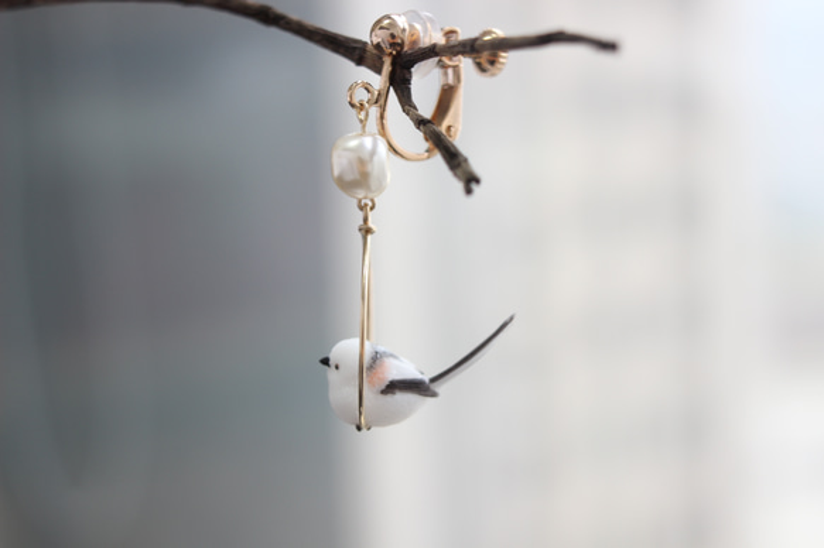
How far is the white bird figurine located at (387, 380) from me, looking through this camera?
Around 10.9 cm.

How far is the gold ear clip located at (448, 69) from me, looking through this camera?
Around 12.6 cm.

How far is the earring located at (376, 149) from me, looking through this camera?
Around 10.7 cm.

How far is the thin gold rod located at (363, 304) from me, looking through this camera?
Around 11.0 cm.

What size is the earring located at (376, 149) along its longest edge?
4.3 cm.

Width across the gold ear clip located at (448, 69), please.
My estimate is 0.9 cm.

